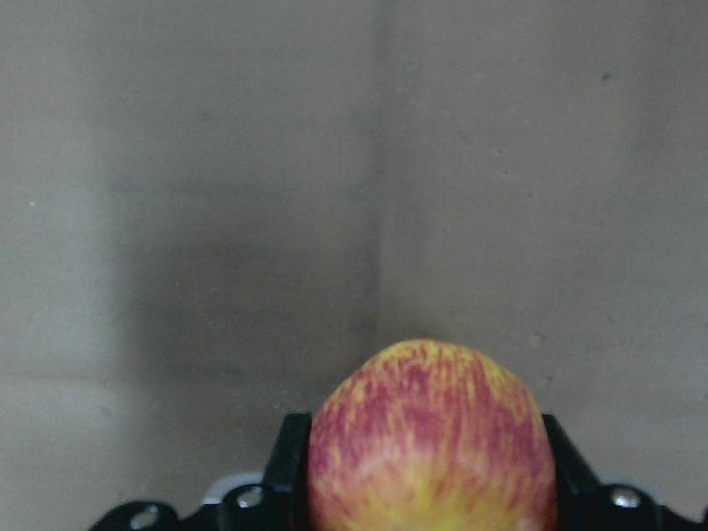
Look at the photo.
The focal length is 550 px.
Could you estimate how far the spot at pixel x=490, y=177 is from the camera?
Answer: 15.0 cm from the camera.
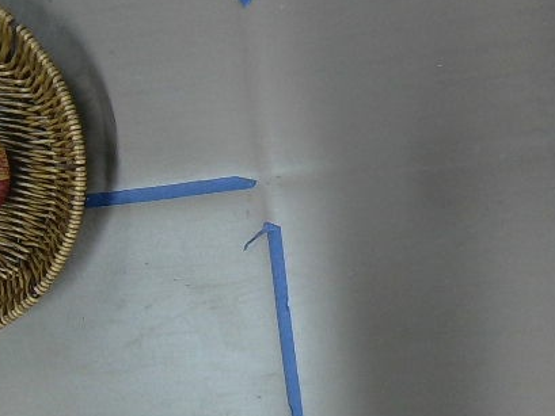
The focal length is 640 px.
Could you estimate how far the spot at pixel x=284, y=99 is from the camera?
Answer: 43.8 cm from the camera.
